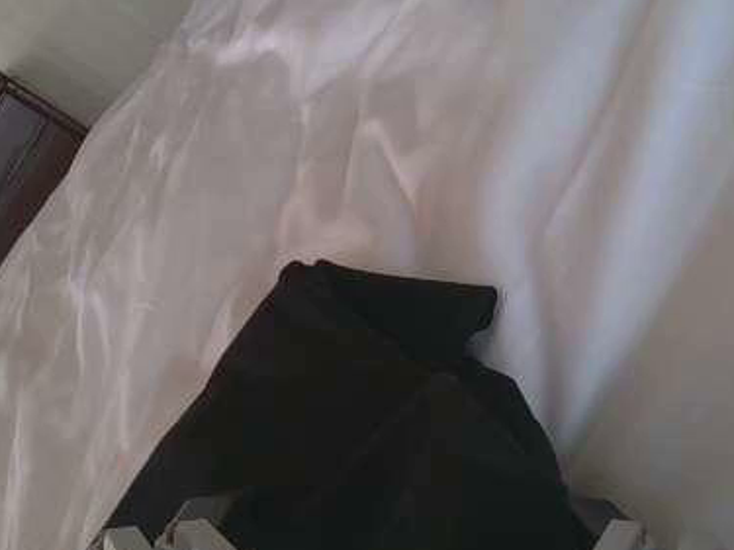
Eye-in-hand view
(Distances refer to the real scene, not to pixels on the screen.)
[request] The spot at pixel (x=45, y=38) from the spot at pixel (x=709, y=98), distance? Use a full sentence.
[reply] The segment joining the spot at pixel (x=45, y=38) and the spot at pixel (x=709, y=98) has a length of 3376 millimetres.
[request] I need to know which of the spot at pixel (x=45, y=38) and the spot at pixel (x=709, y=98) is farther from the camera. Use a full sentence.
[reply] Between the spot at pixel (x=45, y=38) and the spot at pixel (x=709, y=98), the more distant from the lens is the spot at pixel (x=45, y=38).
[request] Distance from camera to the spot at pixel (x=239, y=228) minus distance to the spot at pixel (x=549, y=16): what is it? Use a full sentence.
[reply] Along the optical axis, the spot at pixel (x=239, y=228) lies beyond the spot at pixel (x=549, y=16) by 179 millimetres.
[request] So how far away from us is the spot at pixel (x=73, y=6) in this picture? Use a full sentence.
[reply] The camera is separated from the spot at pixel (x=73, y=6) by 3156 millimetres.
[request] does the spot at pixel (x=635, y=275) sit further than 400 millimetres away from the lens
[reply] Nope
